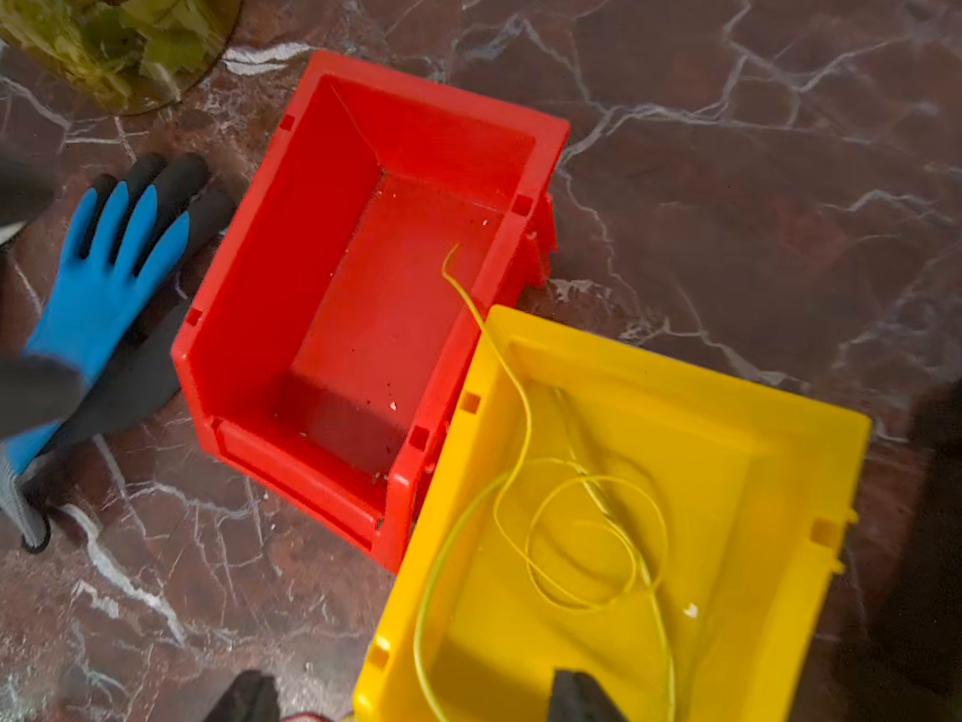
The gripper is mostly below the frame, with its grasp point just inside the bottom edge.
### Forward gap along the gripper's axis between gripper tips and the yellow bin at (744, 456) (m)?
Approx. 0.139 metres.

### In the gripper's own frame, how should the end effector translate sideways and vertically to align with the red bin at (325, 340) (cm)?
Go 4.9 centimetres left and 3.6 centimetres down.

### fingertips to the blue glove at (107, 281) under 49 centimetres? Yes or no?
yes

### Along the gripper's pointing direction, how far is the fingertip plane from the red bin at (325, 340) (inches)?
Around 8.6 inches forward.

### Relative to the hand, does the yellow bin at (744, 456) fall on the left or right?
Pretty sure it's right.

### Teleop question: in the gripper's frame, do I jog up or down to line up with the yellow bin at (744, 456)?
It's down.

